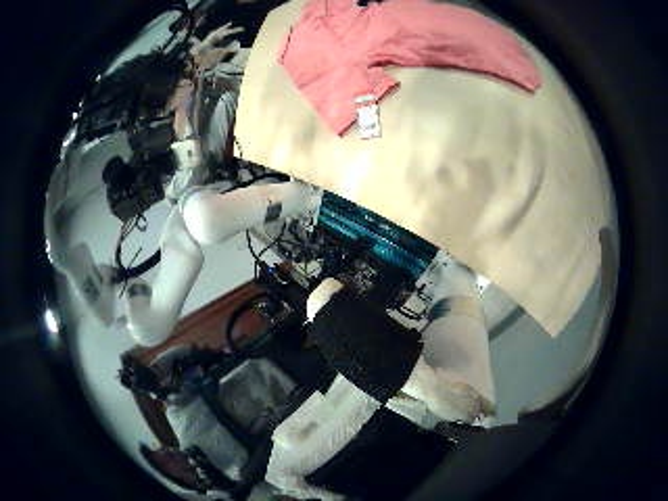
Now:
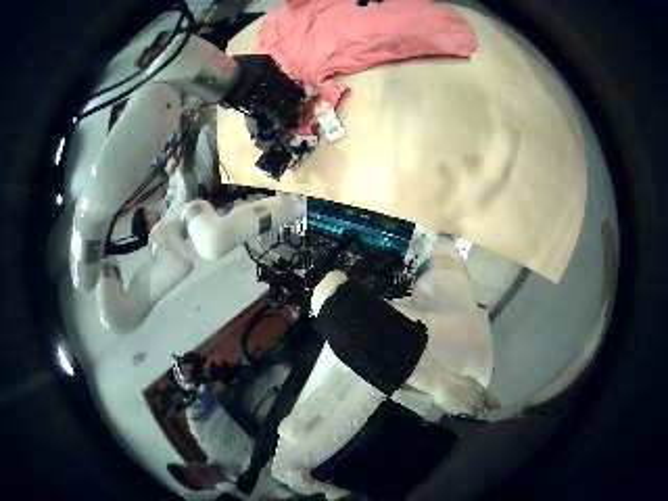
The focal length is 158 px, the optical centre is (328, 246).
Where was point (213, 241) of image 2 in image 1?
[214, 224]
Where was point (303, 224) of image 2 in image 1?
[314, 218]
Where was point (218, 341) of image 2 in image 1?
[200, 318]
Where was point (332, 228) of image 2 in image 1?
[344, 230]
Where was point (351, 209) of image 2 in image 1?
[369, 215]
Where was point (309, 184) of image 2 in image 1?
[329, 178]
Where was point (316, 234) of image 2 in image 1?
[325, 233]
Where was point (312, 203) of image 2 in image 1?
[327, 198]
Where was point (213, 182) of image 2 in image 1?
[225, 154]
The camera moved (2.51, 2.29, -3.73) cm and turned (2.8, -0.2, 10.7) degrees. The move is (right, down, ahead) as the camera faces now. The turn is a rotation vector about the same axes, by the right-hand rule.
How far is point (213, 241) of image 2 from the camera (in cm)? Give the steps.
In image 1: (214, 224)
Lens distortion: too large to triangulate
Estimated depth ≈ 29.6 cm
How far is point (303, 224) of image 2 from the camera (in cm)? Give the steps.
In image 1: (314, 218)
Lens distortion: small
Corrected for the turn = (314, 218) rotated by (-2.8, 0.2, -10.7) degrees = (310, 229)
Disparity in x = 310 − 303 = 7 px, too small to triangulate
Estimated depth ≈ 52.7 cm
